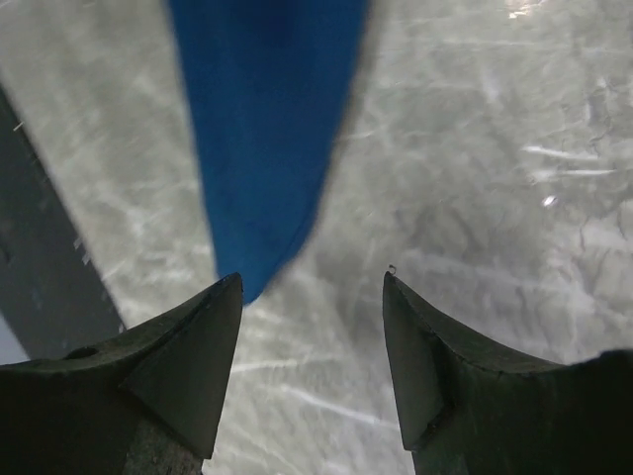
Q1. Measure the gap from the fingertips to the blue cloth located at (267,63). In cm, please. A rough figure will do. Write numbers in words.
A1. Nine centimetres

